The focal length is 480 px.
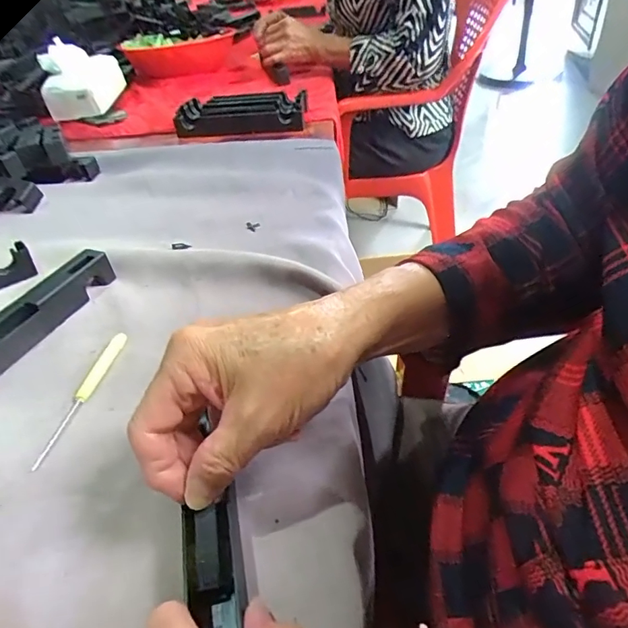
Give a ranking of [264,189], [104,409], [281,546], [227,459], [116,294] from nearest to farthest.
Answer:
[227,459] → [281,546] → [104,409] → [116,294] → [264,189]

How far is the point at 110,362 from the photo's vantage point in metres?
0.36

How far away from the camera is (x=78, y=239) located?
0.52 meters

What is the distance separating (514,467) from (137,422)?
198 mm

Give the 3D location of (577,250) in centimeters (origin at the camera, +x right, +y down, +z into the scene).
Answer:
(16.5, -4.0, 30.0)

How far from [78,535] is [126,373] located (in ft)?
0.40

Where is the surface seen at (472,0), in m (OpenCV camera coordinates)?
(0.370, -0.735, 1.123)

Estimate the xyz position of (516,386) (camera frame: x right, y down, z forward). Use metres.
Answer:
(0.152, 0.054, 0.359)

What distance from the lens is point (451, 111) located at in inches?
38.71

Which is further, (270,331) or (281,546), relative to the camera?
(281,546)

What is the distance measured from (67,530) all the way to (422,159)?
38.61 inches

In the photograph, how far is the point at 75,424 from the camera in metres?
0.32

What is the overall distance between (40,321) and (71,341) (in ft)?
0.12

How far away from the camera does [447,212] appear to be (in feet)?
3.83

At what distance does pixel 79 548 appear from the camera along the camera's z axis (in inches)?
10.17

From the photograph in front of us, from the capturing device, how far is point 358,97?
0.90 meters

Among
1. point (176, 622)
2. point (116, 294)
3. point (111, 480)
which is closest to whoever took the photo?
point (176, 622)

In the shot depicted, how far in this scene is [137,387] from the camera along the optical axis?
349 millimetres

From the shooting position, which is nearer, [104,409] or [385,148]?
[104,409]

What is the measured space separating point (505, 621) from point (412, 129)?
927mm

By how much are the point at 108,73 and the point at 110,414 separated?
2.595ft

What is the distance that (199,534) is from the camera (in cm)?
25.0
